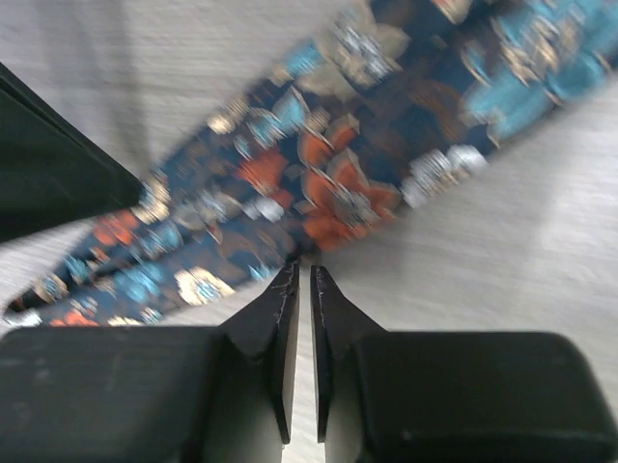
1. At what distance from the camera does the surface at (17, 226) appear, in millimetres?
Roughly 118 mm from the viewpoint.
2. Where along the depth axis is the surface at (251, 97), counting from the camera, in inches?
Somewhere near 5.4 in.
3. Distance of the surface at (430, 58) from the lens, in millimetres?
Somewhere near 112 mm.
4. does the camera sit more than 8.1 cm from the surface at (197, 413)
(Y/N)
N.
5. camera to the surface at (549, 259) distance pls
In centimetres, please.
I'd estimate 12.0 cm.
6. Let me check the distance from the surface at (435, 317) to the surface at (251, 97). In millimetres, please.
Estimated: 106 mm.
